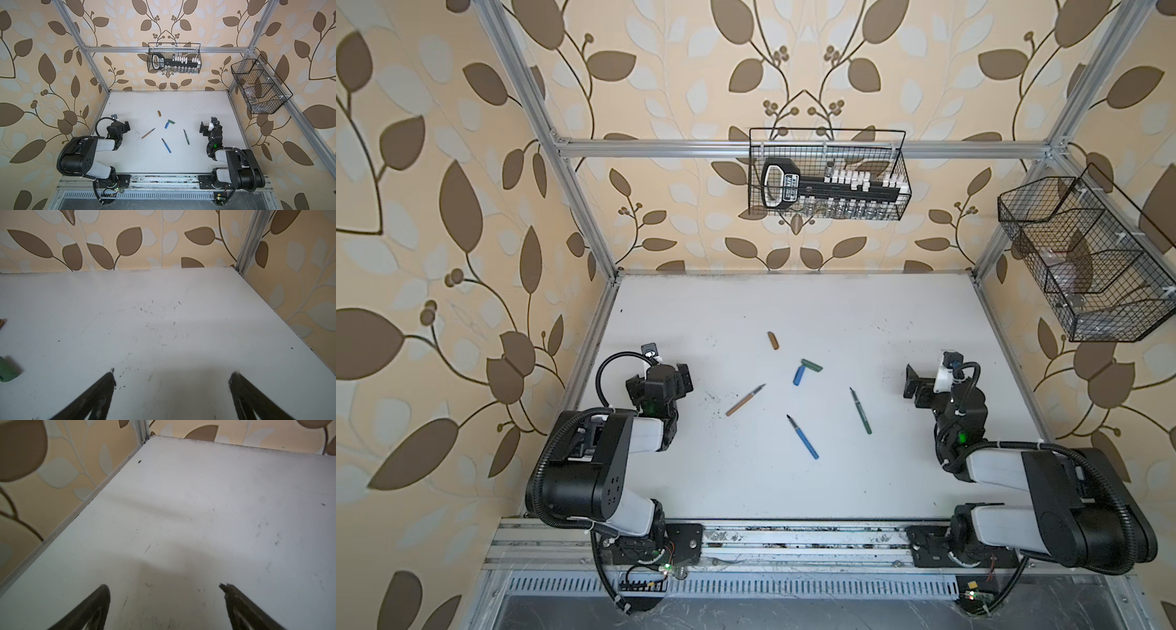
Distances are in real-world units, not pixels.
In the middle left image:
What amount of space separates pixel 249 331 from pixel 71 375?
0.33m

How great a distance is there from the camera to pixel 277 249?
0.35m

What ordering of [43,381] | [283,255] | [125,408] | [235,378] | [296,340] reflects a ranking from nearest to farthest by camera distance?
1. [235,378]
2. [125,408]
3. [43,381]
4. [296,340]
5. [283,255]

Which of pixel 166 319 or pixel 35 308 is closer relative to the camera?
pixel 166 319

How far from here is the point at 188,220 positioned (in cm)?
38.8

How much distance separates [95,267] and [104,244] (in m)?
0.10

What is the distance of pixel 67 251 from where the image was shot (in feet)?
1.40

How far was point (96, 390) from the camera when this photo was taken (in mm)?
80

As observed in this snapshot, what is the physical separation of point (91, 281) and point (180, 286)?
0.973 feet

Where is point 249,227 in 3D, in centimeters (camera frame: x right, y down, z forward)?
(26.7, -27.4, 40.6)

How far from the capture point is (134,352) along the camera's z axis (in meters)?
0.21

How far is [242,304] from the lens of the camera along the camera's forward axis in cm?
30.0

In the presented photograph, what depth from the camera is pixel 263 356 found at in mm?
203

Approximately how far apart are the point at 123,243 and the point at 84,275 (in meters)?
0.18

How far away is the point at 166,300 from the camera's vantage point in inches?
12.48

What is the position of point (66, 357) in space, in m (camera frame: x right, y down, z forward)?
(-0.183, 0.074, 0.203)

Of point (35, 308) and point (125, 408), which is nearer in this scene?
point (125, 408)

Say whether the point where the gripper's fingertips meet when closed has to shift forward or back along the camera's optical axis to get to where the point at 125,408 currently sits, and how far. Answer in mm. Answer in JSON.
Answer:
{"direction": "forward", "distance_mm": 60}

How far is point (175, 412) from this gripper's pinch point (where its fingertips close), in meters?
0.09

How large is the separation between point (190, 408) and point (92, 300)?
1.066ft

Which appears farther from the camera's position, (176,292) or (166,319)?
(176,292)

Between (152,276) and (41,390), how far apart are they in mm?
347

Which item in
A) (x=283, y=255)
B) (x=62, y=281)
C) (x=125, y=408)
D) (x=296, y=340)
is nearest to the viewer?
(x=125, y=408)

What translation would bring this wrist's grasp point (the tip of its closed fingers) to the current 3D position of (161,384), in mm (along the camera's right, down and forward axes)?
(-14, 50, 79)

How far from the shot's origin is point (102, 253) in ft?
1.43

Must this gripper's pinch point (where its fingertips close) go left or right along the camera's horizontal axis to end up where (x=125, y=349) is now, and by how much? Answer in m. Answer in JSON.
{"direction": "left", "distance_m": 0.084}

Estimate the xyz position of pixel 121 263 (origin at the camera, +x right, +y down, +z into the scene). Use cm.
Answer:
(-20.2, -18.0, 46.2)
